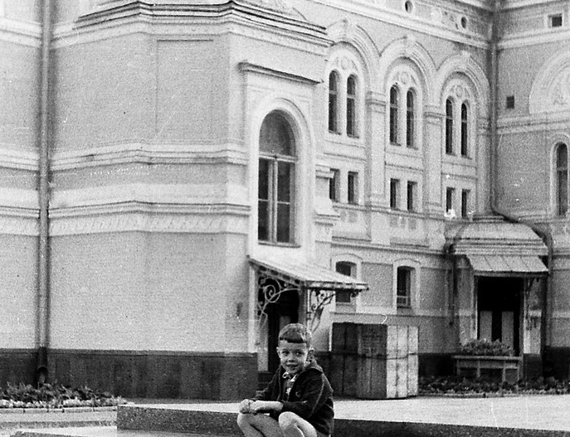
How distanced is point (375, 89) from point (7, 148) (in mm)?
13243

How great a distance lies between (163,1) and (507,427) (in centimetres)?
1919

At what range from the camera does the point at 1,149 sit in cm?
3045

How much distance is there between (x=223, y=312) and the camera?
96.4 ft

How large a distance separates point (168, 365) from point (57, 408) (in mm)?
4523

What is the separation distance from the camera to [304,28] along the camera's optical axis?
32034 millimetres

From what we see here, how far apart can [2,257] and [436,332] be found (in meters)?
16.0

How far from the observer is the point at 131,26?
98.2ft

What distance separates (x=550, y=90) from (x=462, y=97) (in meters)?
2.69

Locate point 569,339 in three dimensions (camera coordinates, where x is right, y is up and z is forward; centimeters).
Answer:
(860, -366, 4221)

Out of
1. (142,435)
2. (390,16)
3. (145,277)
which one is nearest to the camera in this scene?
(142,435)

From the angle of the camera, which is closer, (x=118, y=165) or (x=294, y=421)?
(x=294, y=421)

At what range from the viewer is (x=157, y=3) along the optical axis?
30158 millimetres

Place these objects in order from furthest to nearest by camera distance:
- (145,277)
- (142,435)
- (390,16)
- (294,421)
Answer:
(390,16) → (145,277) → (142,435) → (294,421)

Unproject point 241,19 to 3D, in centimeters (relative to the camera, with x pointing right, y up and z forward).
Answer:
(-95, 428, 3005)

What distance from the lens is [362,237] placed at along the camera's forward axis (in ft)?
129

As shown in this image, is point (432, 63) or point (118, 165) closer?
point (118, 165)

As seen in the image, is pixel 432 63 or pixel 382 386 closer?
pixel 382 386

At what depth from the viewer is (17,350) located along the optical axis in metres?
30.2

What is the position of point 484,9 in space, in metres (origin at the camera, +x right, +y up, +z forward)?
(6.31, 6.62, 44.50)

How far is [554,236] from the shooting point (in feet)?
140

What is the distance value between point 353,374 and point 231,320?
340cm

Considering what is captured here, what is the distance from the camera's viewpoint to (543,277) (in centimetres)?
4237
